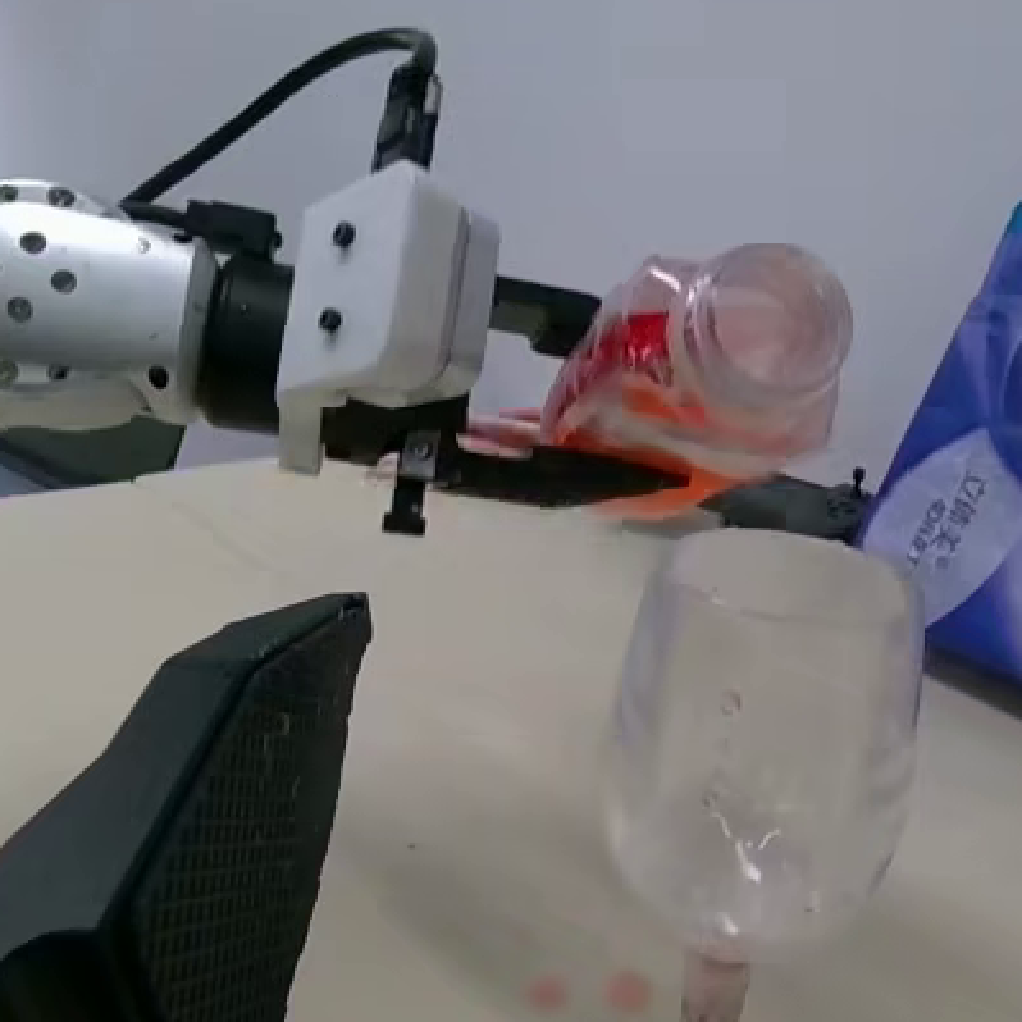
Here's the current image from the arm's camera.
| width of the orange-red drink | 0.06m |
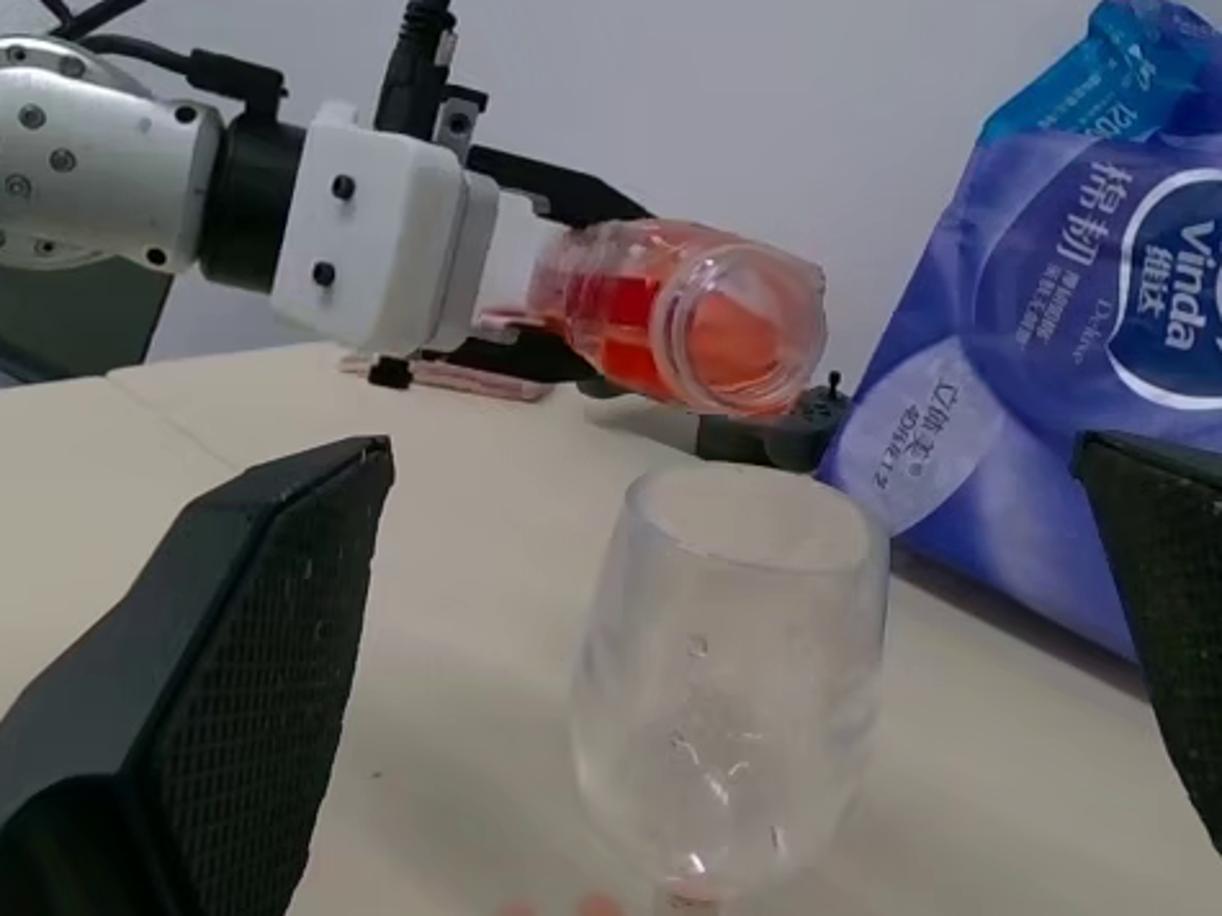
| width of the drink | 0.05m |
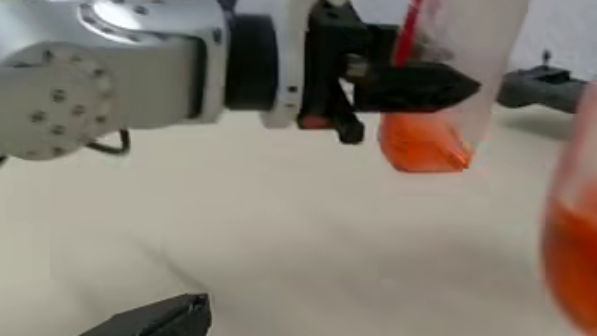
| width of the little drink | 0.05m |
